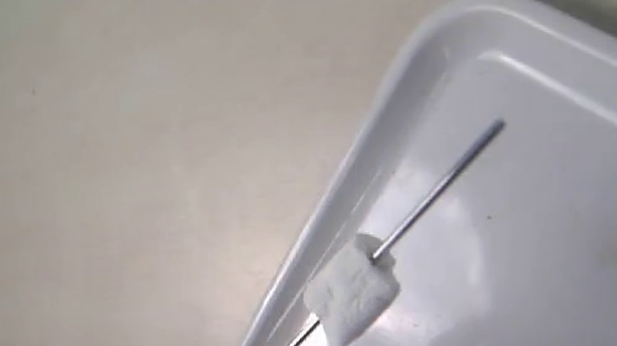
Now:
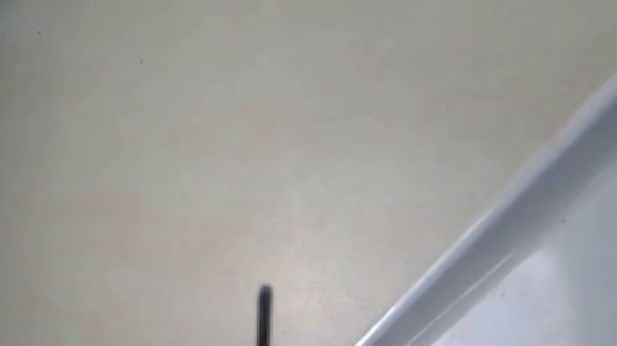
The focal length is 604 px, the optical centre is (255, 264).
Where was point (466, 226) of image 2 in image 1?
[325, 192]
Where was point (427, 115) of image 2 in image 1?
[278, 100]
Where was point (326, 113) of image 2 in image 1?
[199, 113]
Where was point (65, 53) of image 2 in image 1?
out of view
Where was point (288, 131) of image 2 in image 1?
[171, 135]
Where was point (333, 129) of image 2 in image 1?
[207, 126]
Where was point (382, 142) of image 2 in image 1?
[248, 131]
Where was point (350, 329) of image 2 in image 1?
[254, 303]
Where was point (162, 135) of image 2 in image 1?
[65, 159]
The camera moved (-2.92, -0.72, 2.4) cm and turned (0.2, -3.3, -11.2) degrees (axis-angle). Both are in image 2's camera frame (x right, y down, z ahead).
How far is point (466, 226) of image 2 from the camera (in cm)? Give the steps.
Match in image 1: (325, 192)
Lens distortion: small
Corrected for the turn = (325, 192) rotated by (-0.2, 3.3, 11.2) degrees = (373, 212)
Shift in x = 373 - 466 = -93 px
Pixels from centre = 373 - 255 = 118 px
Depth = (focal length * move right - pixels from centre * move ahead) / shift = (604 * (-2.92) - 118 * 2.4) / (-93) = (-1763.68 - 283.2) / (-93) = -2046.88 / (-93) = 22.0 cm
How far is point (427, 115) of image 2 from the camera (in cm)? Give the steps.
Match in image 1: (278, 100)
Lens distortion: small
Corrected for the turn = (278, 100) rotated by (-0.2, 3.3, 11.2) degrees = (344, 112)
Shift in x = 344 - 427 = -83 px
Pixels from centre = 344 - 255 = 89 px
Depth = (focal length * move right - pixels from centre * move ahead) / shift = (604 * (-2.92) - 89 * 2.4) / (-83) = (-1763.68 - 213.6) / (-83) = -1977.28 / (-83) = 23.8 cm
